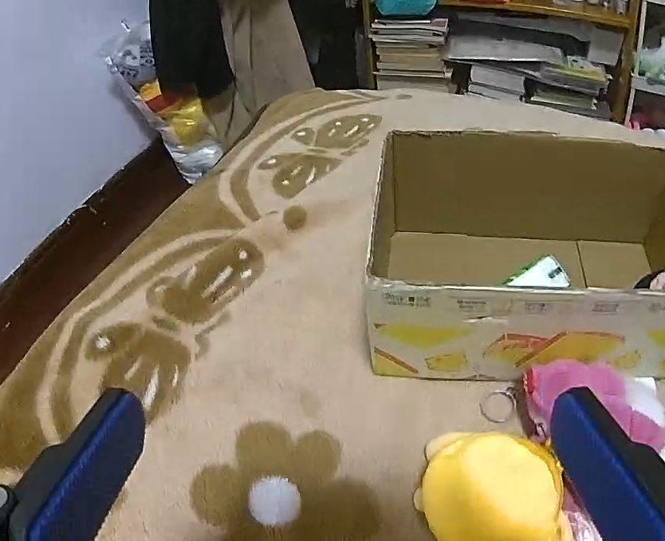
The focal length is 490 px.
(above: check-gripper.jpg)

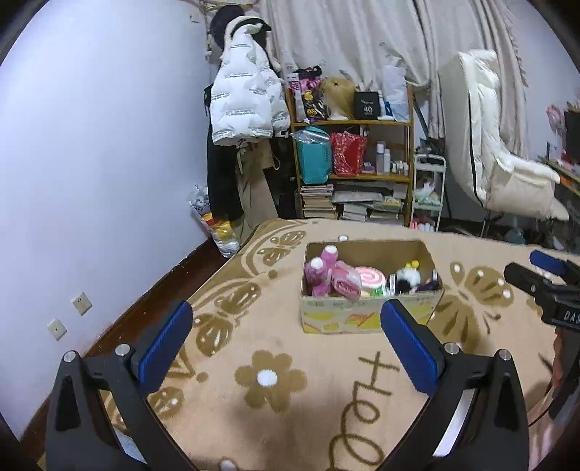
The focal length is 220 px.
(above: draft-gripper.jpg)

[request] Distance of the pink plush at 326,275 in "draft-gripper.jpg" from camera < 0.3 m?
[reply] no
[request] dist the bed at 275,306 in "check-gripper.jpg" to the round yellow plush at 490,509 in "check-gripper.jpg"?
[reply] Roughly 0.237 m.
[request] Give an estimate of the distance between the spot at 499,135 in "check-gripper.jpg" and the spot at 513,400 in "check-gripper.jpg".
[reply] About 0.193 m, straight-line.
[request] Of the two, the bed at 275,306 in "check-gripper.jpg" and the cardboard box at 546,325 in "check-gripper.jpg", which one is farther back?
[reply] That would be the bed.
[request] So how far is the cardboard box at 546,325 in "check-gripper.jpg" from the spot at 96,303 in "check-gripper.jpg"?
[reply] 0.394 m or so.
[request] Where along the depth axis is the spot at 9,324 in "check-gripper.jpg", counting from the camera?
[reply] Somewhere near 1.032 m.
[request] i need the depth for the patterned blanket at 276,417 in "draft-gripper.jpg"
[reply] Approximately 0.251 m.
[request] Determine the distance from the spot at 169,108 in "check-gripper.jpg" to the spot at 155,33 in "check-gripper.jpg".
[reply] It's about 0.203 m.
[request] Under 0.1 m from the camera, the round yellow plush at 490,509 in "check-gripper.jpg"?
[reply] no
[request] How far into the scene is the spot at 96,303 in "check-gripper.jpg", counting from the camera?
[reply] 0.440 m or so.
